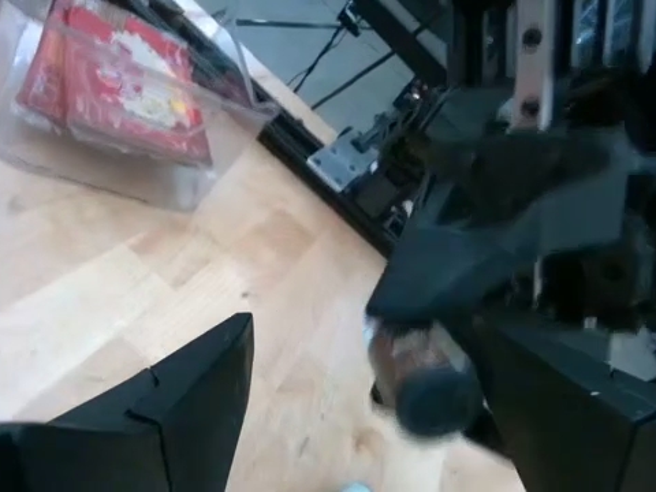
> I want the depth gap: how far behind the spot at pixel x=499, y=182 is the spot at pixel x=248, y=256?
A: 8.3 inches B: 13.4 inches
A: 8.3 inches
